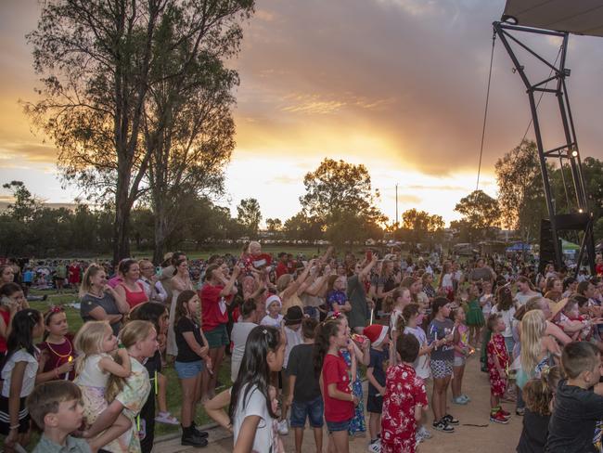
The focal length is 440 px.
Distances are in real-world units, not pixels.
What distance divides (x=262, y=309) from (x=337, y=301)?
1.36 metres

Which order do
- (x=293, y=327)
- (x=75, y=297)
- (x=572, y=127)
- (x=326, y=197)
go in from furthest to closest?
(x=326, y=197)
(x=75, y=297)
(x=572, y=127)
(x=293, y=327)

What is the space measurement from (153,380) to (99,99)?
49.7 ft

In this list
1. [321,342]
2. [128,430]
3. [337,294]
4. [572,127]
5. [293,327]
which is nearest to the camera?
[128,430]

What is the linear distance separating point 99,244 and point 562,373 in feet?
246

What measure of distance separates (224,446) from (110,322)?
2134mm

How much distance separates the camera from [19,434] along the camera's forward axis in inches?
174

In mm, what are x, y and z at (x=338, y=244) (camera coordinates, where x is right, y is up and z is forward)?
(4491, -2217, 53469)

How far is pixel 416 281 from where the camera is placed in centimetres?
763

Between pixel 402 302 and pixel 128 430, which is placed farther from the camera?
pixel 402 302

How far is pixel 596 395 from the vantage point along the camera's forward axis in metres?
2.97

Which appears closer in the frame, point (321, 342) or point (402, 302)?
point (321, 342)

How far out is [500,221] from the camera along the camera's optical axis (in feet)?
189

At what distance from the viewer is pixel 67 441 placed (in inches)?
102

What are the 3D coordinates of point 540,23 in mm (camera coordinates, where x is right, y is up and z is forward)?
(7654, 6494, 13977)

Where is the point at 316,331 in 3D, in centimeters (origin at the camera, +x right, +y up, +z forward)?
(16, -107, 443)

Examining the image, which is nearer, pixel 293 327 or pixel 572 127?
pixel 293 327

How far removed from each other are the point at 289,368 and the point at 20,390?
8.66 ft

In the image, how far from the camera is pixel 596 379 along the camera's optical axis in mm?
3104

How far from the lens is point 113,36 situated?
16.1 metres

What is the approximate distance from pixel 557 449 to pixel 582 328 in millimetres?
3556

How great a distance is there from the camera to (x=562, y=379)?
11.1 ft

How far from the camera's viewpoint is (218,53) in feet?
63.0
